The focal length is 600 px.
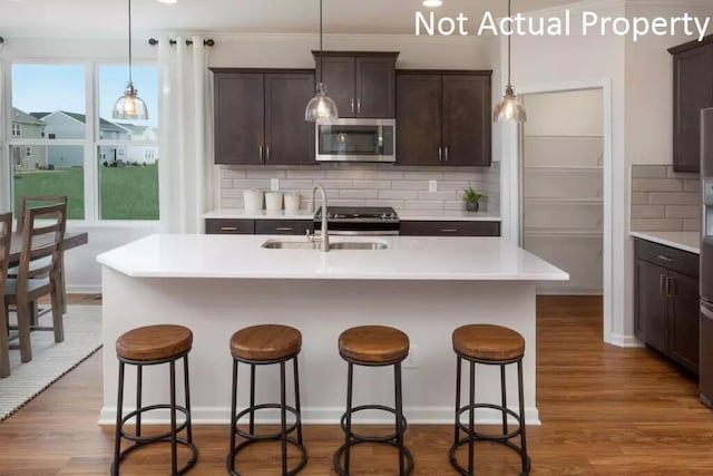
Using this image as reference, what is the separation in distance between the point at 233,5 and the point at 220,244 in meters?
2.27

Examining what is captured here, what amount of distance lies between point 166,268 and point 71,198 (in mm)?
4151

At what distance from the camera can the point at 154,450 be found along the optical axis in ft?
9.20

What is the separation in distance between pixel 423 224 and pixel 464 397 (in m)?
2.38

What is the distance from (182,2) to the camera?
4.63 meters

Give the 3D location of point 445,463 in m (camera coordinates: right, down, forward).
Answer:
(0.40, 1.01, 2.69)

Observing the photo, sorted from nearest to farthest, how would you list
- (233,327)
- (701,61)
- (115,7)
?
(233,327) → (701,61) → (115,7)

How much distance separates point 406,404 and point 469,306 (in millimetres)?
609

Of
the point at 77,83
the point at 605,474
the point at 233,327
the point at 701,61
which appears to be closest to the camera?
the point at 605,474

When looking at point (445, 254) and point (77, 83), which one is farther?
point (77, 83)

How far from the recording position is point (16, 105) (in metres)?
6.11

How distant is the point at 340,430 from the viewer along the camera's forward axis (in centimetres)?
300

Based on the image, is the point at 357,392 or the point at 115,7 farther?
the point at 115,7

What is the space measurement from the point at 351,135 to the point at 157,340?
322 centimetres

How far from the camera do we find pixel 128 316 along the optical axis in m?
3.09

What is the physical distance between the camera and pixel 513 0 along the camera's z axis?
4566 millimetres

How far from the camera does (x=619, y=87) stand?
14.4 feet

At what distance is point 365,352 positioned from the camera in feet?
8.09

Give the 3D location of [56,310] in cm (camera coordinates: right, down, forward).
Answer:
(-224, 54, 445)

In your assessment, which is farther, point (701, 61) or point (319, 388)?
point (701, 61)

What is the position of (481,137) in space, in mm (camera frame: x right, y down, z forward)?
(1156, -925, 5504)

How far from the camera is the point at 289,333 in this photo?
268 cm

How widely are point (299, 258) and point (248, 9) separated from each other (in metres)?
2.74
